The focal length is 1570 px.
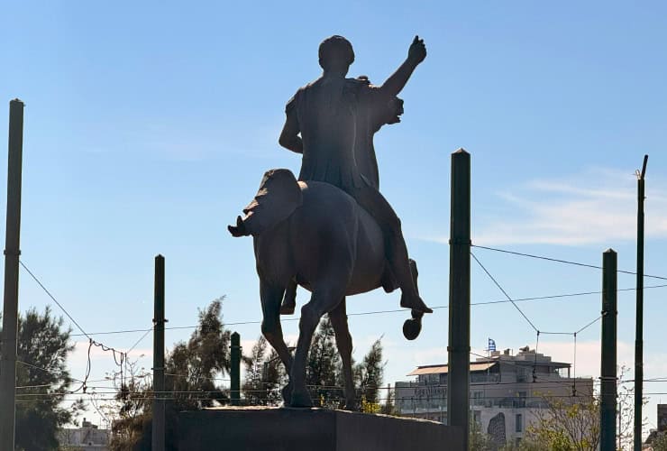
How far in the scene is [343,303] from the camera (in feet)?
48.4

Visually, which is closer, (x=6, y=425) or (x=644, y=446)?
(x=6, y=425)

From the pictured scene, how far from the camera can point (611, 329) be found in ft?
72.3

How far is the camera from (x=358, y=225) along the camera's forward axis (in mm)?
14180

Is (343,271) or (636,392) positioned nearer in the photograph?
(343,271)

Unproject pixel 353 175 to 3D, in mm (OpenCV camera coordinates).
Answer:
(190, -468, 14664)

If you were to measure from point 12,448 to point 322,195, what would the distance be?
6.47m

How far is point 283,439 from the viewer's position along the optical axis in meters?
13.2

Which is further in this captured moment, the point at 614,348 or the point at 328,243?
the point at 614,348

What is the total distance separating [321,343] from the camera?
129 feet

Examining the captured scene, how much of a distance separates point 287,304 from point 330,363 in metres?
25.2

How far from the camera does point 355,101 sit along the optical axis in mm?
14812

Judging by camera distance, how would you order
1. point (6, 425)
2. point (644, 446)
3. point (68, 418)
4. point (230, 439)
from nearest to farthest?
point (230, 439) → point (6, 425) → point (68, 418) → point (644, 446)

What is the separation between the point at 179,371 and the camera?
39594 mm

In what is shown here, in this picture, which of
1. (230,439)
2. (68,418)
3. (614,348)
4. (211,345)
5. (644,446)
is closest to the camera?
(230,439)

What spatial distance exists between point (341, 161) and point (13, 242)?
535cm

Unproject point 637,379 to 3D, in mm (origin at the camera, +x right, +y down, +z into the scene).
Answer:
(4731, 2390, 24375)

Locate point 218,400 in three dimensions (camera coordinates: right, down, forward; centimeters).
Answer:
(-271, 411, 3697)

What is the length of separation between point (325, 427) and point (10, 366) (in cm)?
628

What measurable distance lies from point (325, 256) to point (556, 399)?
151 ft

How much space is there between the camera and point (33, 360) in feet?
166

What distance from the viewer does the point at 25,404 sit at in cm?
4844

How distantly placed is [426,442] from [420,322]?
1165mm
